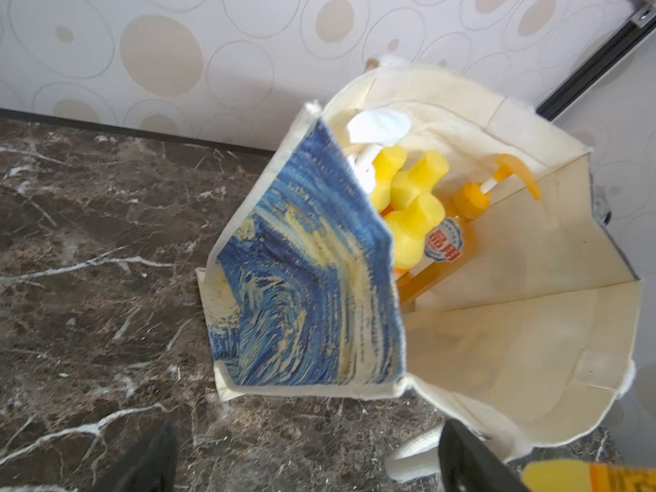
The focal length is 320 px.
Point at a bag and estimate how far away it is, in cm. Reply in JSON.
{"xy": [510, 348], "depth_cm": 33.9}
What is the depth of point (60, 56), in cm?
41.1
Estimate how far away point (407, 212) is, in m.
0.265
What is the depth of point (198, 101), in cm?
51.0
